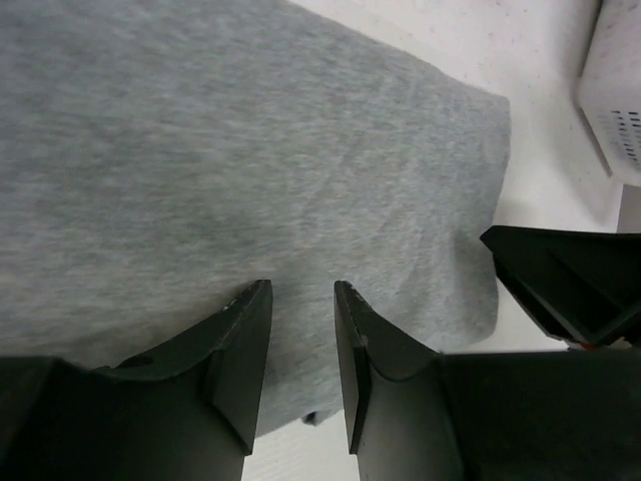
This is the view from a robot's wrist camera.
What distance separates the surface at x=477, y=251 from the camera?
280 mm.
For my depth test, please say which of the surface at x=446, y=46 and the surface at x=242, y=129 is the farther object.
The surface at x=446, y=46.
Say whether the surface at x=262, y=394 sits closer to the lens than the surface at x=138, y=369 does. Answer yes or no.
No.
How far back from the lens is the surface at x=314, y=79?
175 mm.
Depth estimate for the surface at x=268, y=114, please.
162 mm.
Say how far the surface at x=138, y=369 is from the surface at x=477, y=251.
260 mm.
Give the 3D distance separating the surface at x=446, y=46 and the surface at x=242, y=129.
154 mm.
